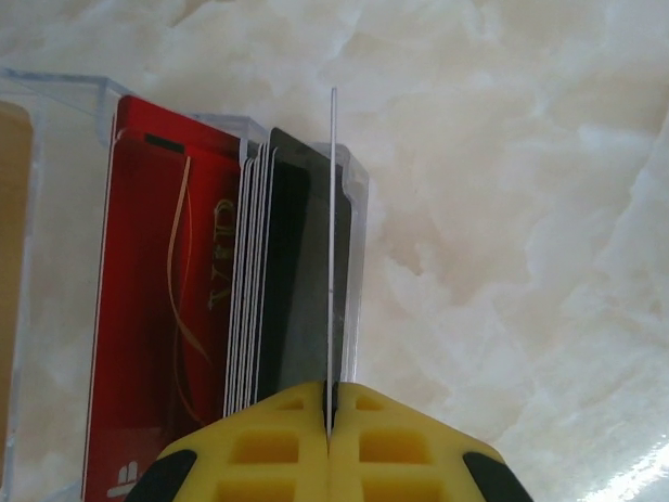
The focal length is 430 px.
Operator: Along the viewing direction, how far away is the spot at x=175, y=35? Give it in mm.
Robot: Somewhere near 166 mm.
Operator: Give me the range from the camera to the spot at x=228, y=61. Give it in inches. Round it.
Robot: The spot at x=228, y=61 sits about 6 in away.
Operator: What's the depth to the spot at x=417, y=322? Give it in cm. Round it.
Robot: That's 15 cm.
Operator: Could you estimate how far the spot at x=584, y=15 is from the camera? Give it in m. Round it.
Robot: 0.15 m from the camera.
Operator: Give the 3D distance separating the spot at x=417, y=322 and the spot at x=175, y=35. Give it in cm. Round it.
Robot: Roughly 15 cm.
